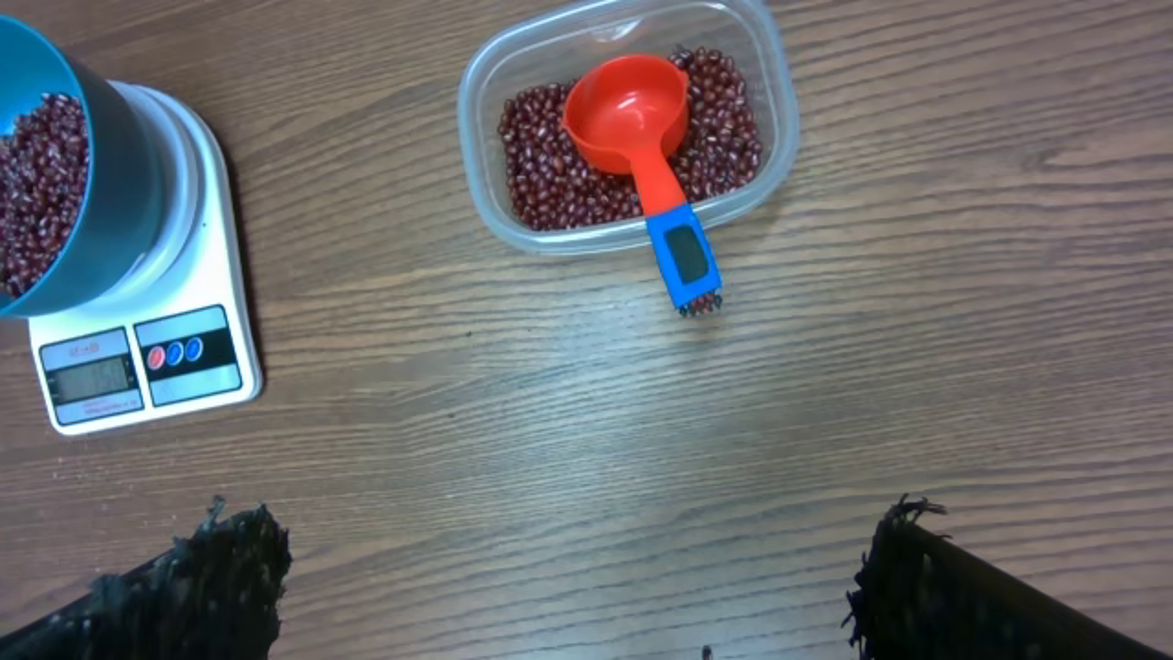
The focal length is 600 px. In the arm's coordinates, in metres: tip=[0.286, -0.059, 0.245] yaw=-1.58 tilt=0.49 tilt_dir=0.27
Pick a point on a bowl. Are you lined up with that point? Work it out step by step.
Bowl: pixel (559, 44)
Spot straight below the gripper: (647, 407)
Gap right in the image ≈ -0.042 m
Gap up in the image ≈ 0.188 m
Image right, in the arm's axes = (cos(yaw), sin(yaw)) = (cos(-1.58), sin(-1.58)) = (-0.009, -1.000)
Image up, in the arm's axes = (-sin(yaw), cos(yaw)) = (1.000, -0.009)
Move = gap right * image right + gap up * image up = -0.042 * (-0.009, -1.000) + 0.188 * (1.000, -0.009) = (0.188, 0.040) m
New position = tip + move = (0.286, -0.059) + (0.188, 0.040) = (0.474, -0.019) m
Length of the move = sqrt(0.188^2 + 0.040^2) = 0.192 m
Lined up (within 0.02 m)? 0.192 >= 0.02, so no
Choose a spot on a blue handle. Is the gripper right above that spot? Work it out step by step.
Blue handle: pixel (682, 248)
Spot straight below the gripper: (647, 407)
Gap right in the image ≈ 0.019 m
Gap up in the image ≈ 0.077 m
Image right, in the arm's axes = (cos(yaw), sin(yaw)) = (cos(-1.58), sin(-1.58)) = (-0.009, -1.000)
Image up, in the arm's axes = (-sin(yaw), cos(yaw)) = (1.000, -0.009)
Move = gap right * image right + gap up * image up = 0.019 * (-0.009, -1.000) + 0.077 * (1.000, -0.009) = (0.077, -0.020) m
New position = tip + move = (0.286, -0.059) + (0.077, -0.020) = (0.363, -0.079) m
Length of the move = sqrt(0.077^2 + (-0.020)^2) = 0.080 m
Lined up (within 0.02 m)? 0.080 >= 0.02, so no
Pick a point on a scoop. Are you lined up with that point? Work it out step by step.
Scoop: pixel (625, 116)
Spot straight below the gripper: (647, 407)
Gap right in the image ≈ -0.010 m
Gap up in the image ≈ 0.163 m
Image right, in the arm's axes = (cos(yaw), sin(yaw)) = (cos(-1.58), sin(-1.58)) = (-0.009, -1.000)
Image up, in the arm's axes = (-sin(yaw), cos(yaw)) = (1.000, -0.009)
Move = gap right * image right + gap up * image up = -0.010 * (-0.009, -1.000) + 0.163 * (1.000, -0.009) = (0.163, 0.009) m
New position = tip + move = (0.286, -0.059) + (0.163, 0.009) = (0.449, -0.050) m
Length of the move = sqrt(0.163^2 + 0.009^2) = 0.163 m
Lined up (within 0.02 m)? 0.163 >= 0.02, so no
